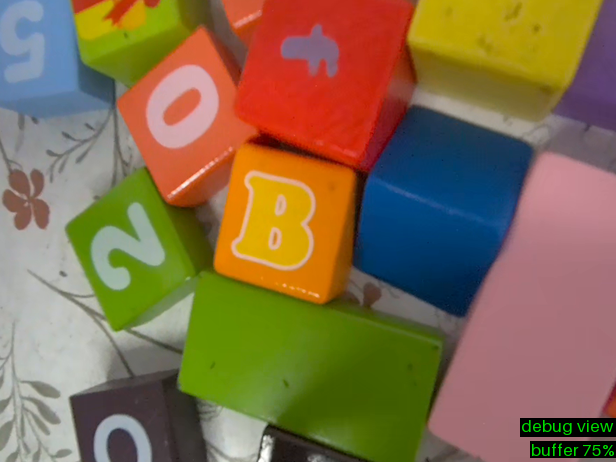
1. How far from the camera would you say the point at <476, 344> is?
97mm
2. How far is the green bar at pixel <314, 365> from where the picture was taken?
107mm
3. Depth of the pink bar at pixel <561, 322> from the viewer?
92mm
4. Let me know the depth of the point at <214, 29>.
132mm
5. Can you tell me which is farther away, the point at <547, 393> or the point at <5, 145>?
the point at <5, 145>
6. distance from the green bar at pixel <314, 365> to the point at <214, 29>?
87mm
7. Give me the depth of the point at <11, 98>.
138mm
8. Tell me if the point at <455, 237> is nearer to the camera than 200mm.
yes
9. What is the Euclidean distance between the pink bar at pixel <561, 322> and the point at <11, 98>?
150mm
